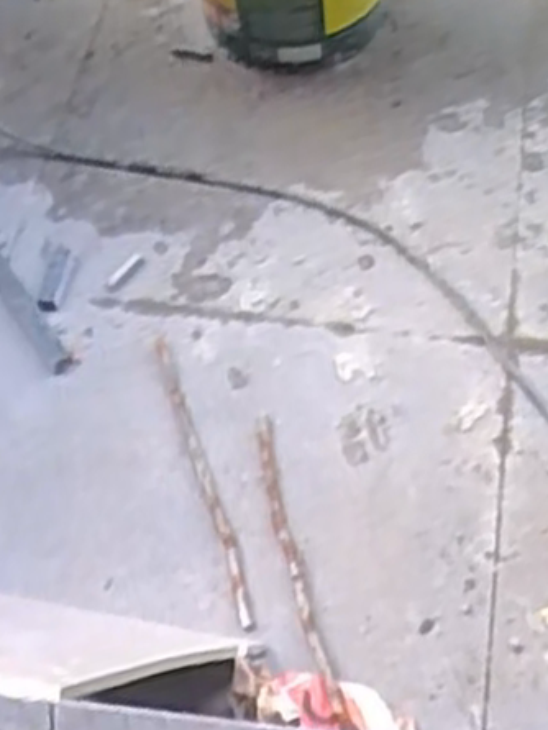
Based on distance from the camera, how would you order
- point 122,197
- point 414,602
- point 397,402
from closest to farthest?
point 414,602, point 397,402, point 122,197

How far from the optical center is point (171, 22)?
59.11 inches

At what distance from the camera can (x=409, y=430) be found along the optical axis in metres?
1.225

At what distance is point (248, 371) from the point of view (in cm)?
126.6

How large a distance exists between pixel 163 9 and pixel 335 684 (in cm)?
88.9

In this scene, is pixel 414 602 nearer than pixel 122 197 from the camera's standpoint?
Yes

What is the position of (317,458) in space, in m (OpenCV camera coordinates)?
(0.046, 0.096, 1.219)

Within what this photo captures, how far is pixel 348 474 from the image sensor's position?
3.957ft

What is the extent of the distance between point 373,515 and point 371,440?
3.36 inches

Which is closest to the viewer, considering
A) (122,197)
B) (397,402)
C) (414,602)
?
(414,602)

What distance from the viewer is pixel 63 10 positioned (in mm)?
1547

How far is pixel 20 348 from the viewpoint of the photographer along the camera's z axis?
4.292 feet

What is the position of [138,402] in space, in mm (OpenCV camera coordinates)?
(-143, 39, 1263)

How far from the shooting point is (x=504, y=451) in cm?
119.3

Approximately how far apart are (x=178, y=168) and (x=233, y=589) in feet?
1.689

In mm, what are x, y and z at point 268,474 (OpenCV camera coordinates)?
(-5, 112, 1213)

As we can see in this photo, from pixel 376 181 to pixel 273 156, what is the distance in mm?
128

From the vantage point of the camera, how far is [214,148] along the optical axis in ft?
4.548

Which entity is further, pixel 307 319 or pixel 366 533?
pixel 307 319

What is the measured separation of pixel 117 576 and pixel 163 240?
393mm

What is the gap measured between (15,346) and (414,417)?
444mm

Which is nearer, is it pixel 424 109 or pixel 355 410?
pixel 355 410

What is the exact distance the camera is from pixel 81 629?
44.93 inches
